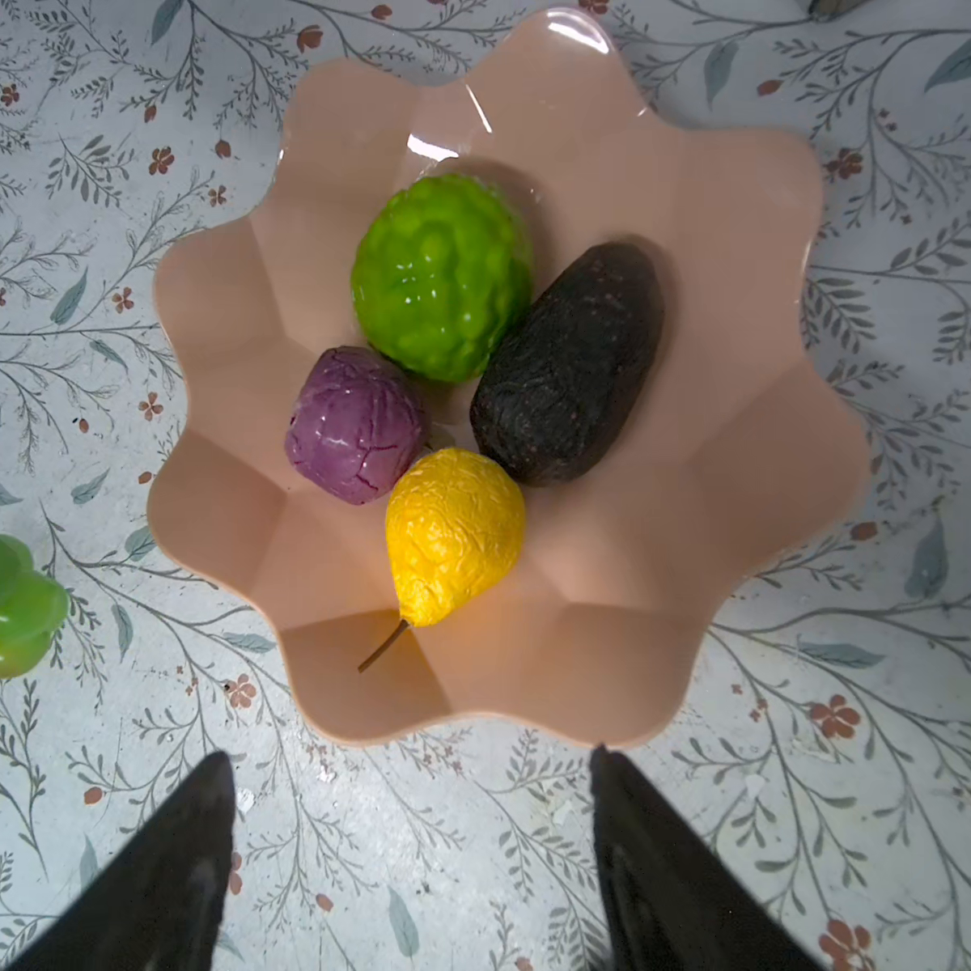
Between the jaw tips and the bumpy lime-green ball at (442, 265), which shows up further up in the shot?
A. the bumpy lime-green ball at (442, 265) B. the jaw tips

A.

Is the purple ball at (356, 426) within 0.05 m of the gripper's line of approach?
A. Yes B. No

A.

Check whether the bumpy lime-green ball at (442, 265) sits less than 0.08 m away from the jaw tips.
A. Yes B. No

B.

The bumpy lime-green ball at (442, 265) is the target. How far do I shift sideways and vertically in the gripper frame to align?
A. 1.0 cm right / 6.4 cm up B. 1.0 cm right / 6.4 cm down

A.

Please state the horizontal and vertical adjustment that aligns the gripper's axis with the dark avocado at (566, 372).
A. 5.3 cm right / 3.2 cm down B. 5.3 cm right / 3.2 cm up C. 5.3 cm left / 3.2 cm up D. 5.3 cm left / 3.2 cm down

B.

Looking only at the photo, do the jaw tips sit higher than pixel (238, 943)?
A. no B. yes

B.

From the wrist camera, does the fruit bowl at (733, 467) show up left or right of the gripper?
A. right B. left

A.

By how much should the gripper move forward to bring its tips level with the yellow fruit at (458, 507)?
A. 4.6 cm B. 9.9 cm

B.

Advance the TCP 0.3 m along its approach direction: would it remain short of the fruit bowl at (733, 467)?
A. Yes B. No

B.

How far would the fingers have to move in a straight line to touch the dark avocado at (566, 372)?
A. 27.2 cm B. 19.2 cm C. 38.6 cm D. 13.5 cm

D.

